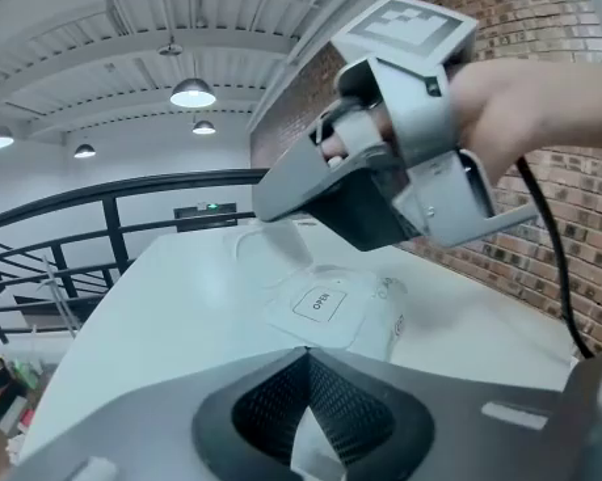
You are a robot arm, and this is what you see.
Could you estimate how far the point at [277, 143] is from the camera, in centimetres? 327.6 cm
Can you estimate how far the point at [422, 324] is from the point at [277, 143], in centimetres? 360.8 cm
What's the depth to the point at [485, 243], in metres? 0.705 m
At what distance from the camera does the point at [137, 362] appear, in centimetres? 13.9 cm
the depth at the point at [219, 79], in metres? 3.187 m
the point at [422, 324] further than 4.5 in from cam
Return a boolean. True
